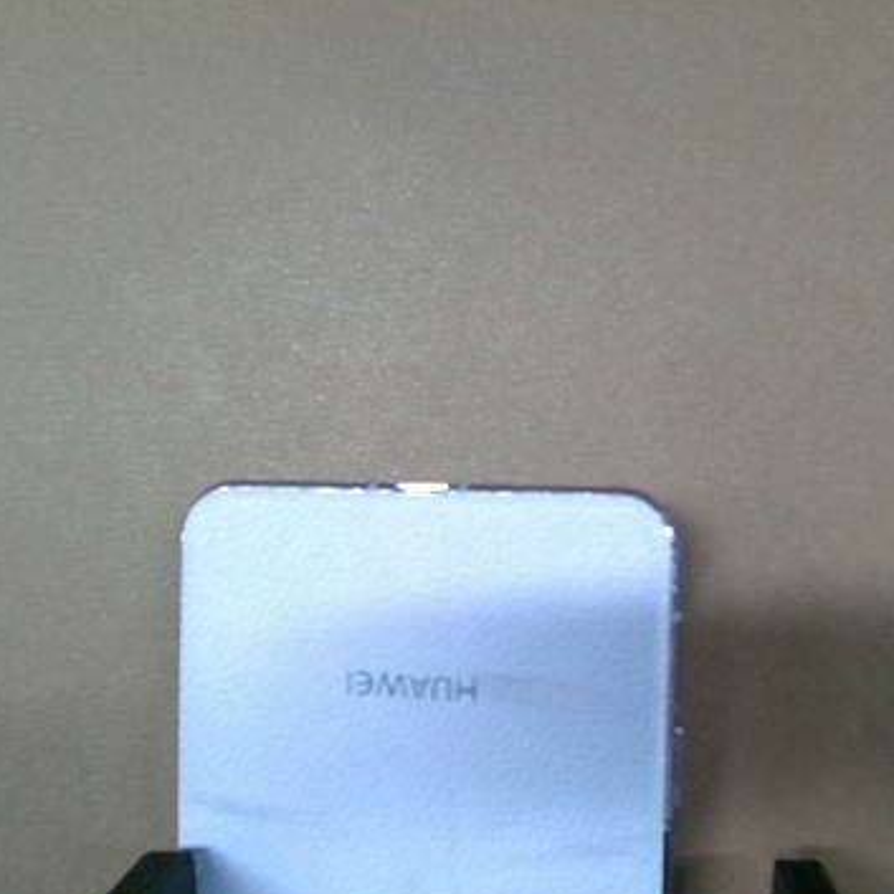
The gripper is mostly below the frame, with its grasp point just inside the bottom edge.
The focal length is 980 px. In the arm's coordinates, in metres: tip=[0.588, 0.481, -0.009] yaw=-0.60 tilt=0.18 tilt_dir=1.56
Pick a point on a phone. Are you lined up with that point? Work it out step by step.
Phone: at (426, 750)
Spot straight below the gripper: (493, 884)
Gap right in the image ≈ -0.006 m
Gap up in the image ≈ 0.028 m
Image right, in the arm's axes = (cos(yaw), sin(yaw)) = (cos(-0.60), sin(-0.60)) = (0.825, -0.565)
Image up, in the arm's axes = (-sin(yaw), cos(yaw)) = (0.565, 0.825)
Move = gap right × image right + gap up × image up = -0.006 × (0.825, -0.565) + 0.028 × (0.565, 0.825) = (0.011, 0.026) m
New position = tip + move = (0.588, 0.481) + (0.011, 0.026) = (0.599, 0.507) m
Distance to move = √(0.011² + 0.026²) = 0.028 m
Lined up (within 0.02 m)? 0.028 ≥ 0.02, so no
